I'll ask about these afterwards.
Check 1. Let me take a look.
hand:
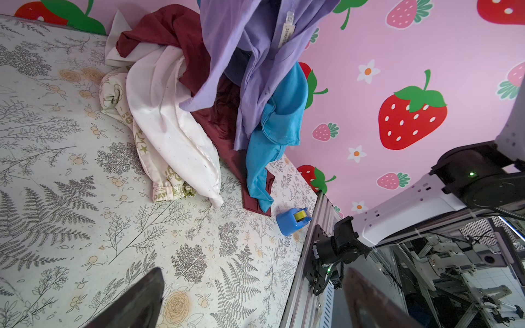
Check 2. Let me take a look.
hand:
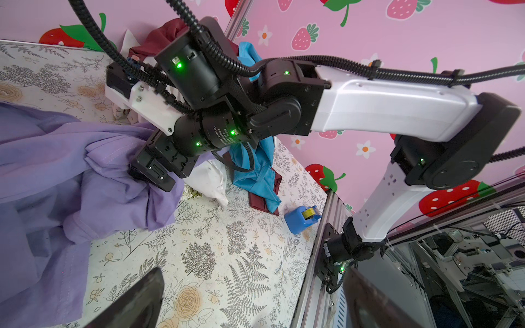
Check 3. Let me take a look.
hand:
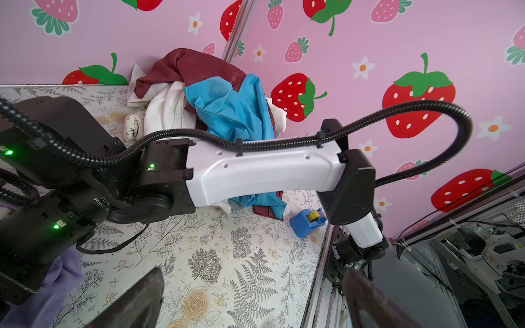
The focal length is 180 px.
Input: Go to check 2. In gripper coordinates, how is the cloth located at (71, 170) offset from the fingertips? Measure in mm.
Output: left: 187, then up: 4, then forward: 108
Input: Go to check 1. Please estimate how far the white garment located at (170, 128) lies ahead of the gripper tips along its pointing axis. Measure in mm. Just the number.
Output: 251
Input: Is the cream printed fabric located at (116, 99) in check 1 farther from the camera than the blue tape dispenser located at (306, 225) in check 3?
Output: No.
